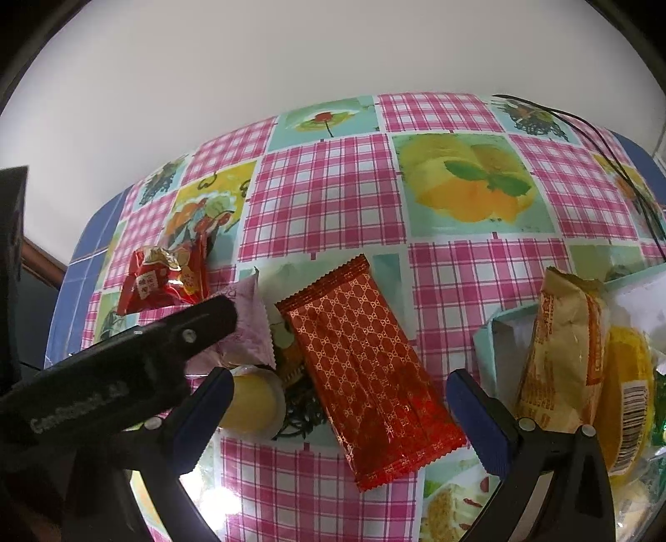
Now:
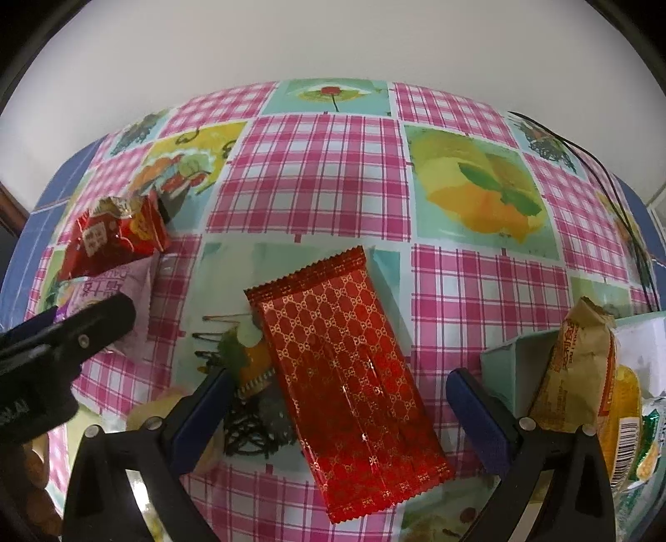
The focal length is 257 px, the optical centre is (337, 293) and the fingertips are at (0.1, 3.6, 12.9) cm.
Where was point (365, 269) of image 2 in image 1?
[368, 272]
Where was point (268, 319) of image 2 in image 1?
[295, 323]
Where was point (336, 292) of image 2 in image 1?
[346, 294]
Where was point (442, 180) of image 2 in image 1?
[430, 181]
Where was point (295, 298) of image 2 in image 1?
[314, 304]
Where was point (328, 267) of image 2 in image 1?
[338, 276]
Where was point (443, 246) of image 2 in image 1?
[436, 241]
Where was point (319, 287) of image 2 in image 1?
[332, 292]
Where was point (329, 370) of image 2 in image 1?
[346, 357]
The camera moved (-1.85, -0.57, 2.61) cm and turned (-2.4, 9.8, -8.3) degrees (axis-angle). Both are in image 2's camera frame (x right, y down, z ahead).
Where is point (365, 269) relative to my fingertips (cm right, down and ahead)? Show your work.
Same point in image 1: (368, 272)
Lens distortion: small
Without the rotation = (368, 272) rotated by (2.4, -9.8, 8.3) degrees = (328, 263)
Shift in x = 328 − 365 = -37 px
Pixels from centre = 328 − 337 = -9 px
Depth = (focal length × move right − pixels from centre × move ahead) ÷ shift = (257 × (-1.85) − (-9) × 2.61) ÷ (-37) = (-475.45 − (-23.49)) ÷ (-37) = -451.96 ÷ (-37) = 12.2 cm
Right of the camera = (x − centre x) × depth ÷ focal length = (365 − 337) × 12.2 ÷ 257 = 1.3 cm
Down from the camera = (y − centre y) × depth ÷ focal length = (269 − 293) × 12.2 ÷ 257 = -1.1 cm
Offset = (right, down, depth) − fingertips = (1.3, -1.1, 12.2) − (0.1, 3.6, 12.9) = (1.2, -4.7, -0.7) cm
Between the fingers? no
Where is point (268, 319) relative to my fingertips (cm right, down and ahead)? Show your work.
Same point in image 1: (295, 323)
Lens distortion: too large to triangulate
Estimated depth ≈ 11.1 cm
Right of the camera = (x − centre x) × depth ÷ focal length = (268 − 337) × 11.1 ÷ 257 = -3.0 cm
Down from the camera = (y − centre y) × depth ÷ focal length = (319 − 293) × 11.1 ÷ 257 = 1.1 cm
Offset = (right, down, depth) − fingertips = (-3.0, 1.1, 11.1) − (0.1, 3.6, 12.9) = (-3.1, -2.5, -1.8) cm
Between the fingers? no
